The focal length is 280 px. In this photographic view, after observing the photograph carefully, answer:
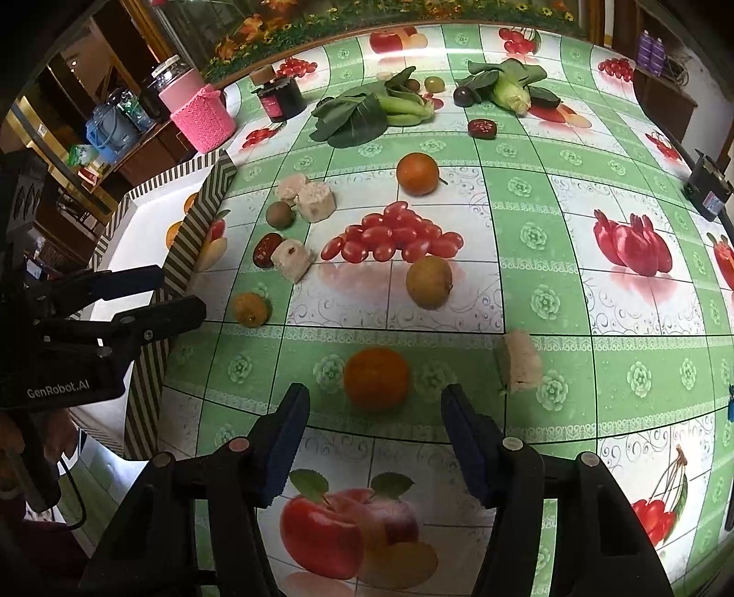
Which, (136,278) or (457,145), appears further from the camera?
(457,145)

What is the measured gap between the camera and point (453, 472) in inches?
4.86

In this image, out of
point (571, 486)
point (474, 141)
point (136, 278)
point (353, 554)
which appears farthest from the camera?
point (474, 141)

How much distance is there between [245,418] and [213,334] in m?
0.073

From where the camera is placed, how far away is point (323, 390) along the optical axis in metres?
0.156

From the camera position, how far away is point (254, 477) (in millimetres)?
64

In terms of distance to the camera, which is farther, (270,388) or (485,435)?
(270,388)

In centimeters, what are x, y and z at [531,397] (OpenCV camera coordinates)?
(8.4, 4.3, 12.9)

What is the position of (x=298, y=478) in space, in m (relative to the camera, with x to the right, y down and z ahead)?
(-0.043, 0.091, 0.136)

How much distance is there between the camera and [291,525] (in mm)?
125

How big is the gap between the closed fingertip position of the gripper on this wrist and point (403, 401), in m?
0.022

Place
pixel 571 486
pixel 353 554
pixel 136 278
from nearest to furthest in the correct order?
1. pixel 571 486
2. pixel 353 554
3. pixel 136 278

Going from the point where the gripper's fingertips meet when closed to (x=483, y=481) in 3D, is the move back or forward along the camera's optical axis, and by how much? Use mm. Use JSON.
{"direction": "back", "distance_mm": 65}

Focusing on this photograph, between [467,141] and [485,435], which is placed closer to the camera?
[485,435]

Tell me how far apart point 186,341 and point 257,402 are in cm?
9.3

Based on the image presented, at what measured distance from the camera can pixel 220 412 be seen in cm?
16.4

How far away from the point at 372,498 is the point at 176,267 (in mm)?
235

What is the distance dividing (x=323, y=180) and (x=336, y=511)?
9.83 inches

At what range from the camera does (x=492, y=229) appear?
0.172m

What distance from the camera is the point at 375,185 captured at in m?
0.210

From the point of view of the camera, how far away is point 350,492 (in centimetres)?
12.9

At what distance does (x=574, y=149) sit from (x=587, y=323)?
0.616 feet

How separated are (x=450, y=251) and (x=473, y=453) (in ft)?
0.420

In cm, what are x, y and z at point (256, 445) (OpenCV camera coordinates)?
(-3.6, 3.9, 7.3)

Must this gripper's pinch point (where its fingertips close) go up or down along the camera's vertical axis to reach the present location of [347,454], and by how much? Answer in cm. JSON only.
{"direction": "down", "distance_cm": 3.8}

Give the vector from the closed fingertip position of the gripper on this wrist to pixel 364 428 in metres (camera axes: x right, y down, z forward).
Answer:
(-0.007, 0.023, 0.013)

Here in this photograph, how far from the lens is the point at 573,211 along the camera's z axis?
0.164 meters
